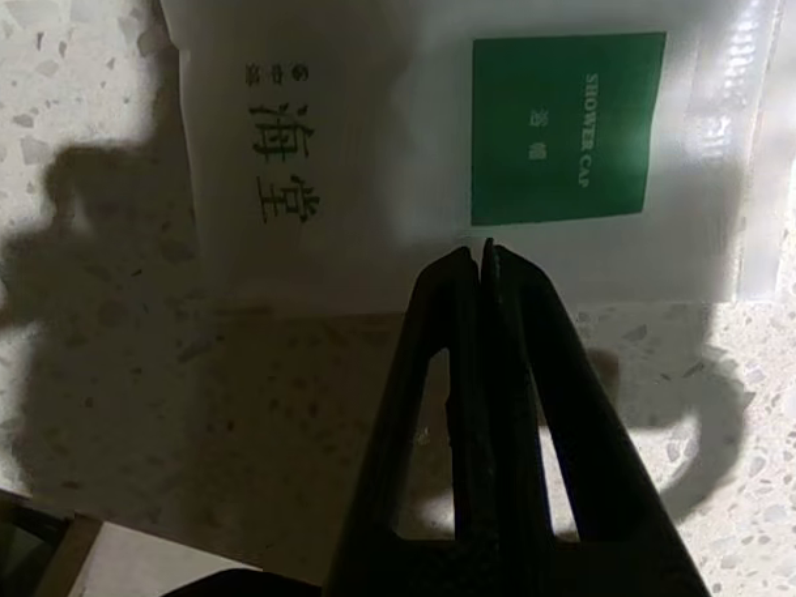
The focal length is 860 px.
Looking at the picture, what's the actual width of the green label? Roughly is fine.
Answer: 1 inch
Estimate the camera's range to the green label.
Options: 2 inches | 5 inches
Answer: 5 inches
